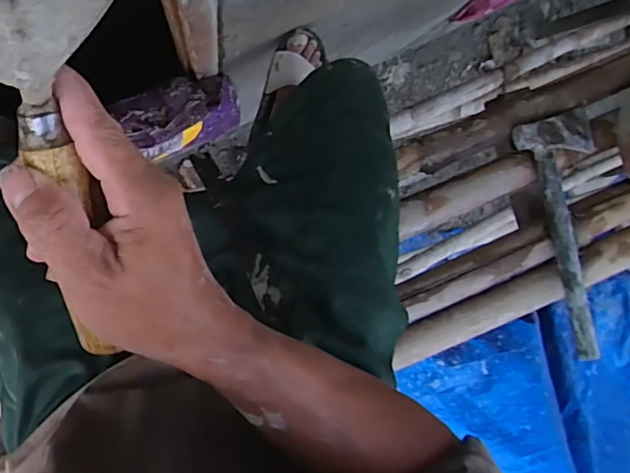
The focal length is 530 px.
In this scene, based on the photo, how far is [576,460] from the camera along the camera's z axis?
1744 mm

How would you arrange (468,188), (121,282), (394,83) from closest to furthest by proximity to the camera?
1. (121,282)
2. (468,188)
3. (394,83)

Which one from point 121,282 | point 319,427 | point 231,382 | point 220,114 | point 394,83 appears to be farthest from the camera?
point 394,83

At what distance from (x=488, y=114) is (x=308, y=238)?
0.994 feet

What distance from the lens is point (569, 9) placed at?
2.454 meters

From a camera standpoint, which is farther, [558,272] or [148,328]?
[558,272]

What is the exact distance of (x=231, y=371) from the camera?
25.3 cm

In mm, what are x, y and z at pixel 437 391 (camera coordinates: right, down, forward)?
(387, 498, 1754)

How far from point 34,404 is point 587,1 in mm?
2685

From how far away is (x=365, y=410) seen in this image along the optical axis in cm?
31.3

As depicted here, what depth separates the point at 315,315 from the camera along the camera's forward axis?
1.542 feet

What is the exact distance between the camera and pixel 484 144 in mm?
632

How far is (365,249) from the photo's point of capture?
490mm

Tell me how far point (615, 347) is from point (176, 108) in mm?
2245

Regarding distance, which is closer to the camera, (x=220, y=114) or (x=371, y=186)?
(x=371, y=186)

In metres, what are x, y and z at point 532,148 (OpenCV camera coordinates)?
(0.244, -0.100, 0.623)

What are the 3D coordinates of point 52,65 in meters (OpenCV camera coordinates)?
(-0.094, -0.061, 0.180)

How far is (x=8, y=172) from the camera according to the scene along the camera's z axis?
0.667 feet

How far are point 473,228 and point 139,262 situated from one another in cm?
118.1

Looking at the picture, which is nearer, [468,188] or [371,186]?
[371,186]

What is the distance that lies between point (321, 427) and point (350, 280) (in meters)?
0.198

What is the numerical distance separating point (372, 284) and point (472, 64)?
2.009 meters

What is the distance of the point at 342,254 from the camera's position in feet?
1.580
